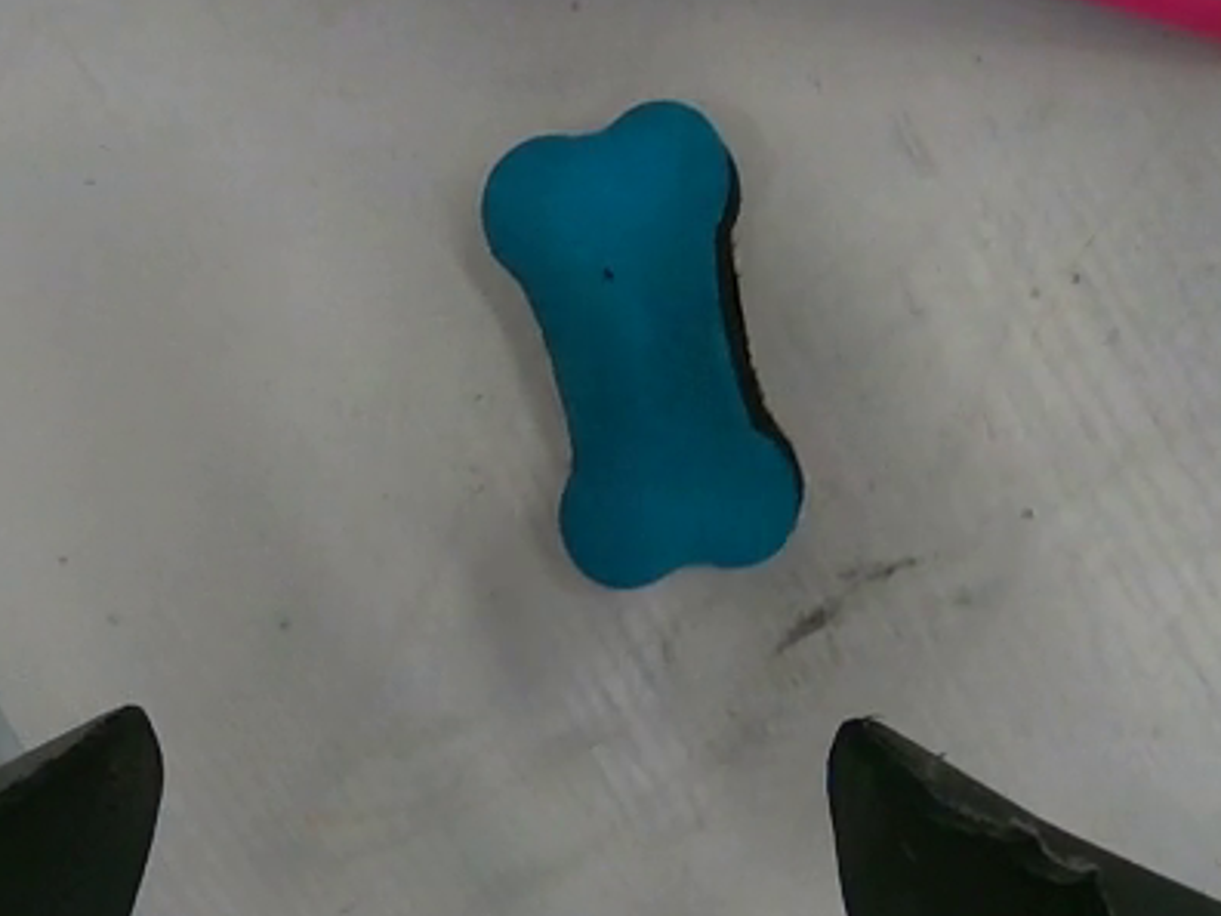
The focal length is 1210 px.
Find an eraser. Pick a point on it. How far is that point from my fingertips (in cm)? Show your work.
Where the fingertips would meet: pixel (489, 745), depth: about 14.9 cm
Eraser: pixel (645, 350), depth: about 18.9 cm
Forward = object depth - fingertip depth = 18.9 - 14.9 = 4.0 cm
Right of the fingertips: about 2.3 cm
Down from the fingertips: about -5.7 cm
Distance = sqrt(forward^2 + right^2 + down^2) = sqrt(4.0^2 + 2.3^2 + (-5.7)^2) = 7.3 cm
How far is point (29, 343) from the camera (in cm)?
23.8
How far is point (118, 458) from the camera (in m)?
0.238
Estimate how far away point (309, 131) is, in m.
0.215
